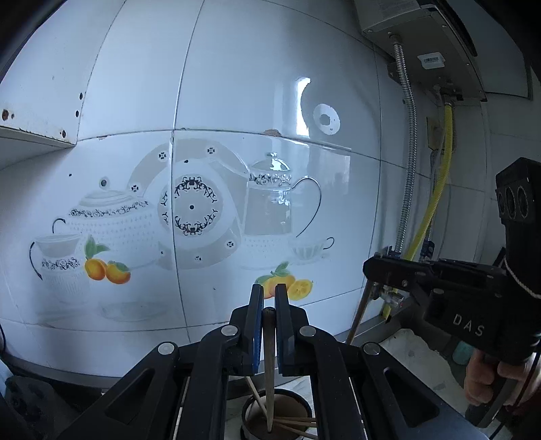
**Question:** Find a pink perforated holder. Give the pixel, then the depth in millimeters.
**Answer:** not in frame

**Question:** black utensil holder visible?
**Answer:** yes

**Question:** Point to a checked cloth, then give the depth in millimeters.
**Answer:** not in view

